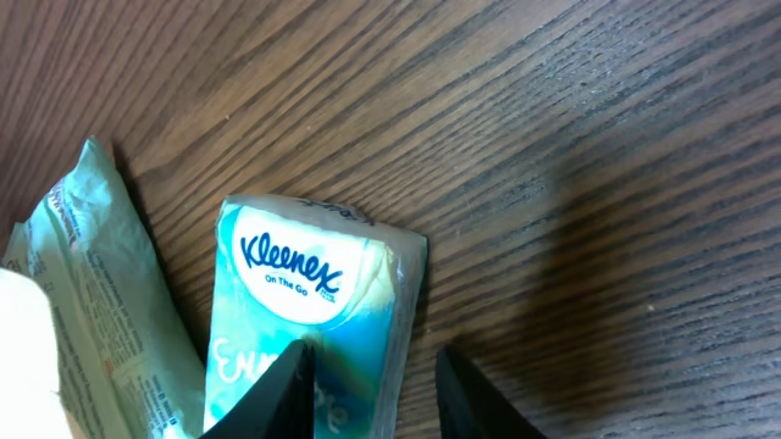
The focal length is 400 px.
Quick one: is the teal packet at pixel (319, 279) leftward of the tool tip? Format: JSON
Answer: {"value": true}
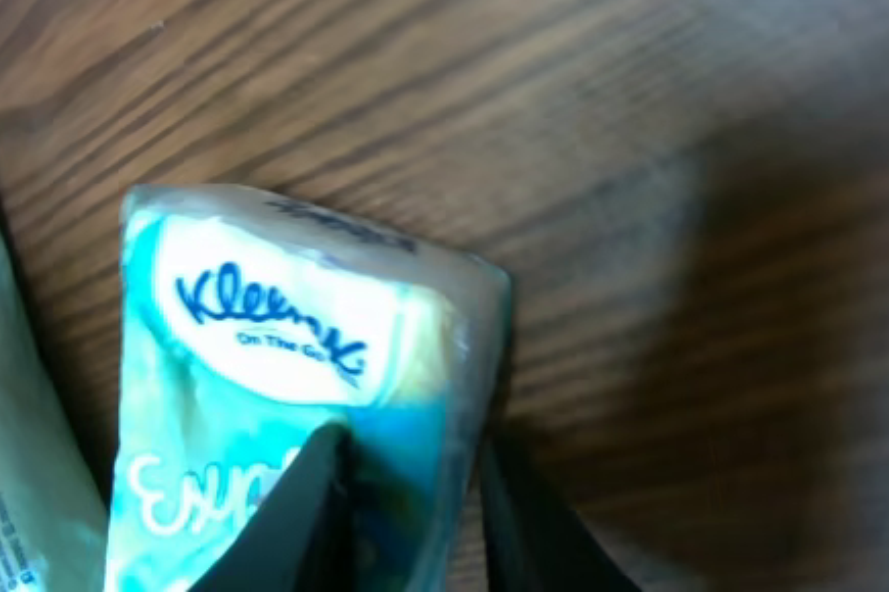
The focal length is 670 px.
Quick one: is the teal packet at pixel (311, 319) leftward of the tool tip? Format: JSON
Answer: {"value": true}
